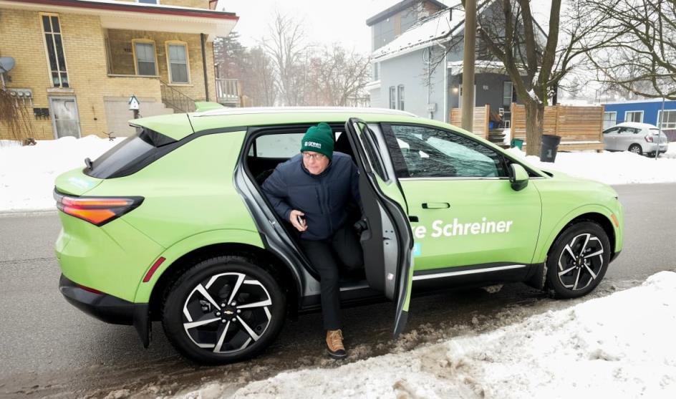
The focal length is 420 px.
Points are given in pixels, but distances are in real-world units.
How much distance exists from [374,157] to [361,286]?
95 centimetres

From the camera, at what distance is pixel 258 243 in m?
2.71

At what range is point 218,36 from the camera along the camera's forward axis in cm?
2053

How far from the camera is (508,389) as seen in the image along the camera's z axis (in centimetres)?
233

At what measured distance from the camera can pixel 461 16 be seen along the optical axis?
79.3 feet

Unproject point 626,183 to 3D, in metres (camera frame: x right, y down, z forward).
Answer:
(7.73, -0.42, 11.24)

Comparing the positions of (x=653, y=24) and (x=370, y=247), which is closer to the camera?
(x=370, y=247)

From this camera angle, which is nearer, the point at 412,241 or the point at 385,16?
the point at 412,241

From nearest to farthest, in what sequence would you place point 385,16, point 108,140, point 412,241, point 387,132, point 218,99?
point 412,241, point 387,132, point 108,140, point 218,99, point 385,16

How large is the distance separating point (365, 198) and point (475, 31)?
790cm

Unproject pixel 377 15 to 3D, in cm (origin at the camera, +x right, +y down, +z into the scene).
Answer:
(377, -1778, 4059)

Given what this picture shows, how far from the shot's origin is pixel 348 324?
11.3 ft

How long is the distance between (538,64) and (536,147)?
958 centimetres

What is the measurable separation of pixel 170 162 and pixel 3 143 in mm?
13113

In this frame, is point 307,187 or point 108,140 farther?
point 108,140

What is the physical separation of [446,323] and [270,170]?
1.98 meters

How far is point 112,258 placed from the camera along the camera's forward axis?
2.51 meters

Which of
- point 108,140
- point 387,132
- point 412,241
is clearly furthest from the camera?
point 108,140

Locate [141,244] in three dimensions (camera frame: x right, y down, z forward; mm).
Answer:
(-1175, 270, 2512)

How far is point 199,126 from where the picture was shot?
9.19ft

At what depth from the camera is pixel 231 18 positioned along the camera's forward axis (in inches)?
691

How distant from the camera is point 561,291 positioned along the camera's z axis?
3.68 m

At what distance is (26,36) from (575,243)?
20.2m
